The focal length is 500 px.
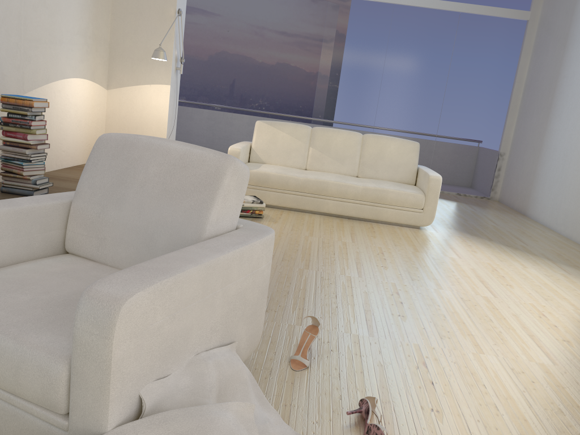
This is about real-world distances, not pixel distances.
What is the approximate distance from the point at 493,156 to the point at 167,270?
7.59 meters

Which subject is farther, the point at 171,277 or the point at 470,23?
the point at 470,23

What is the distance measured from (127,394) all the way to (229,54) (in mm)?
12406

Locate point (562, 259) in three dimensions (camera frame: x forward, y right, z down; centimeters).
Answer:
(461, 250, 39)

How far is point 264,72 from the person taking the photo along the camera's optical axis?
44.0 ft

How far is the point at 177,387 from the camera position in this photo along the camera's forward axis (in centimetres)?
138

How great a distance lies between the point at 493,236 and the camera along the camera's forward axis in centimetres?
523

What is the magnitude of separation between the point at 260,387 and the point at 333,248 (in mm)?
2132

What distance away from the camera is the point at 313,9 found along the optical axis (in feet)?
45.3

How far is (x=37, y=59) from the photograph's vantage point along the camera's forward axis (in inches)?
165

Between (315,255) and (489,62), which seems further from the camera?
(489,62)

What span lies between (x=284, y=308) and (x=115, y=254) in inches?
42.9

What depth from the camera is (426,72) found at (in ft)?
25.5

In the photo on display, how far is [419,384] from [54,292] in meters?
1.43

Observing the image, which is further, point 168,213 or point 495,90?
point 495,90

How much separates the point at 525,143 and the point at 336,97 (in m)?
2.88

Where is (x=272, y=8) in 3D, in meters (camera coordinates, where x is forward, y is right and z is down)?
(13.08, -0.46, -5.44)

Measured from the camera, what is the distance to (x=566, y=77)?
6309 mm

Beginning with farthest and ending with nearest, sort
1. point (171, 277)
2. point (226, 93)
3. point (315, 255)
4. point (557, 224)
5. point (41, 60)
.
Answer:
point (226, 93), point (557, 224), point (41, 60), point (315, 255), point (171, 277)

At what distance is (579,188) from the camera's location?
5.59 meters

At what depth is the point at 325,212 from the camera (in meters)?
5.12

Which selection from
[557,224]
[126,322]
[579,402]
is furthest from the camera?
[557,224]

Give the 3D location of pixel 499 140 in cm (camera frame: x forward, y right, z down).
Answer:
(790, 329, -121)
